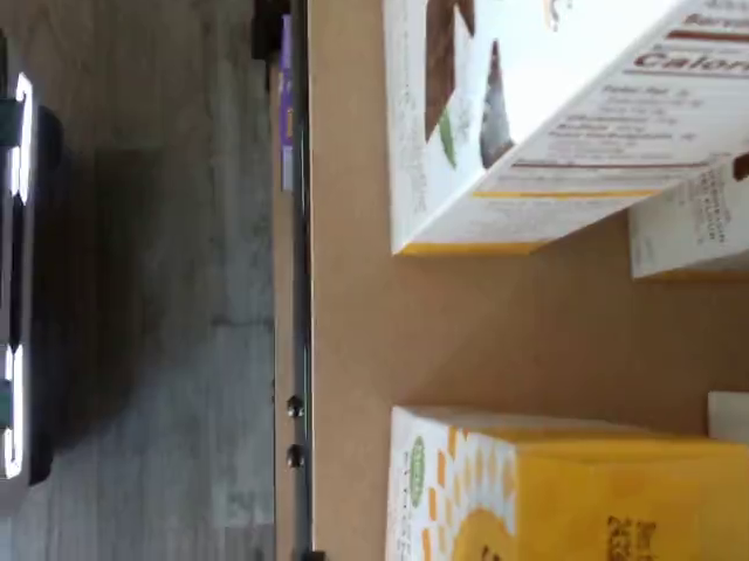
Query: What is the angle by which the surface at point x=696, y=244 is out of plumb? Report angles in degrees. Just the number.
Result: 1
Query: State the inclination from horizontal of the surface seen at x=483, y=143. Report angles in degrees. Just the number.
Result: 89
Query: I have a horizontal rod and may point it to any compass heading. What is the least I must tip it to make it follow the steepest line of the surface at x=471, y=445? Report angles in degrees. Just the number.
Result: 90
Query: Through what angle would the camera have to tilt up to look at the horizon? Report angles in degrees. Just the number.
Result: 79
